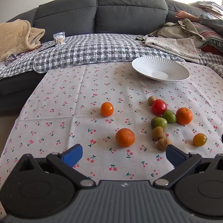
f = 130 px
Planning a pinch grasp on the orange at (125, 137): how wide is it? (in m) Number only. Answer: 0.036
Which has the larger distance to the camera, the empty white ribbed bowl at (160, 71) or the yellow tomato at (199, 140)? Answer: empty white ribbed bowl
Tell me: the orange at (125, 137) or the red tomato at (159, 107), which is nearer the camera? Answer: orange
